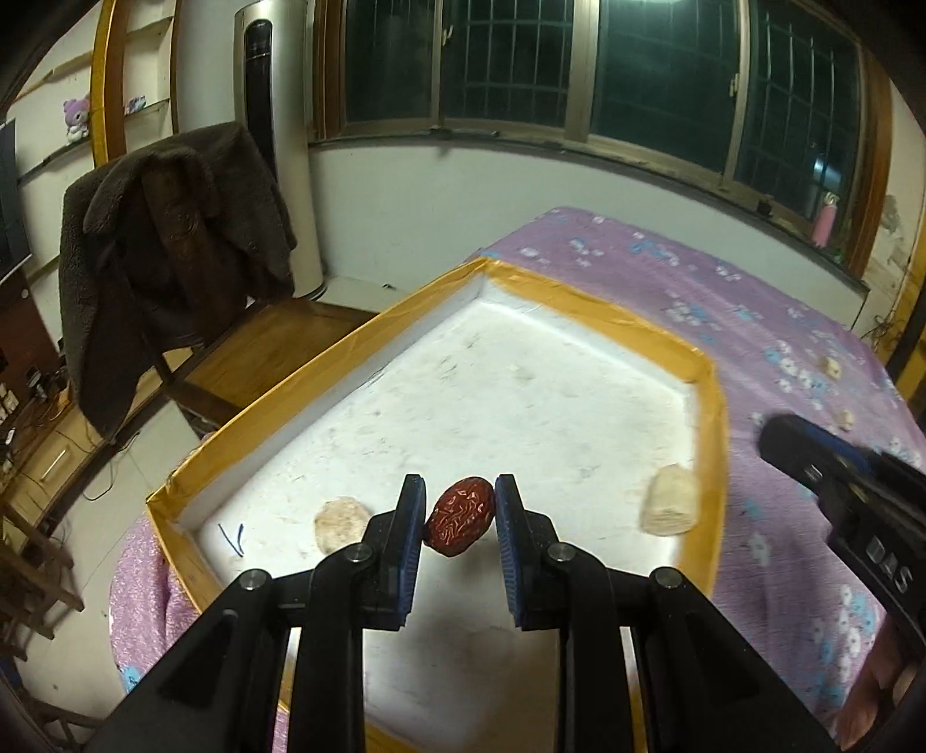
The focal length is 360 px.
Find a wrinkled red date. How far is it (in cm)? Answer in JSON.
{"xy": [464, 511], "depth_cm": 10.7}
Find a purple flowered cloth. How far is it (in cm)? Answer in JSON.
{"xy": [728, 322], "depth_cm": 34.7}
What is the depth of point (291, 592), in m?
0.067
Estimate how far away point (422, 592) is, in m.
0.139
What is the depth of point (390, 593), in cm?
6.9
